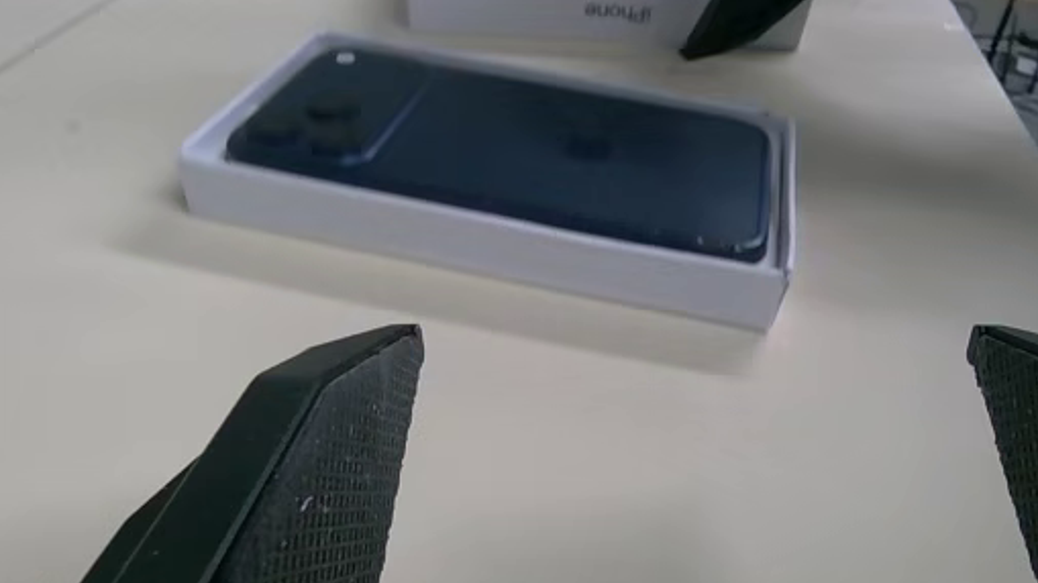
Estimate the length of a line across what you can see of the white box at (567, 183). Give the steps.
Actual span ~ 16.9 cm
Edge pixels: (220, 113), (793, 229)
Span in the image = sqrt((793 - 220)**2 + (229 - 113)**2) = 585 px
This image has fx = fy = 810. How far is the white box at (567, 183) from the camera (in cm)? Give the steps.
Distance = focal length * actual span / span in the image = 810 * 16.9 / 585 = 23.4 cm
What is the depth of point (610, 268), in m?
0.22
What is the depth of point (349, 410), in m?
0.08
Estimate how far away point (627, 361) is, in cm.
21.4
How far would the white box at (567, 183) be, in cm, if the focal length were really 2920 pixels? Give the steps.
Distance = focal length * actual span / span in the image = 2920 * 16.9 / 585 = 84.4 cm
